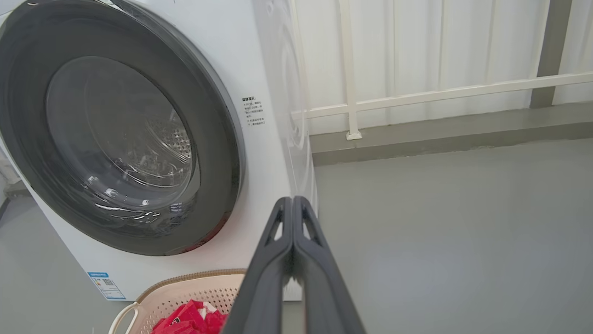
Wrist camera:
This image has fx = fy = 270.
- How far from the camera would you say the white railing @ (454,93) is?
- 1.150 m
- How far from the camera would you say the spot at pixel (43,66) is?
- 0.400 m
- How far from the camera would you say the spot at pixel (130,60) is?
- 0.380 m
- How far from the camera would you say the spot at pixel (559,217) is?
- 0.723 m
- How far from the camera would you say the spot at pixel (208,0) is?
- 0.356 m
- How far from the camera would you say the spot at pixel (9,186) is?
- 1.379 m
